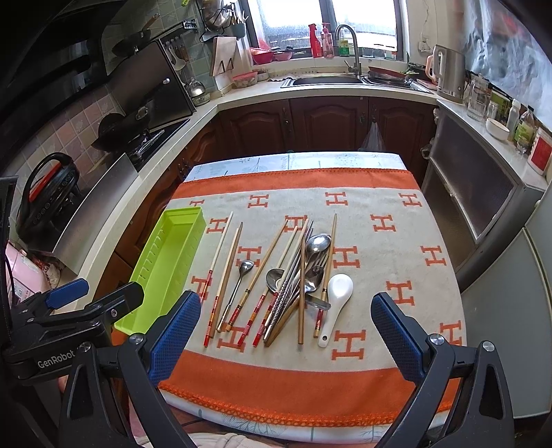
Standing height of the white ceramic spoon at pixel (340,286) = 1.8 centimetres
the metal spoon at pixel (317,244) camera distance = 37.3 centimetres
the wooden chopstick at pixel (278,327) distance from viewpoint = 28.7 centimetres
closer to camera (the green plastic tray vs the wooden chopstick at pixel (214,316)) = The wooden chopstick
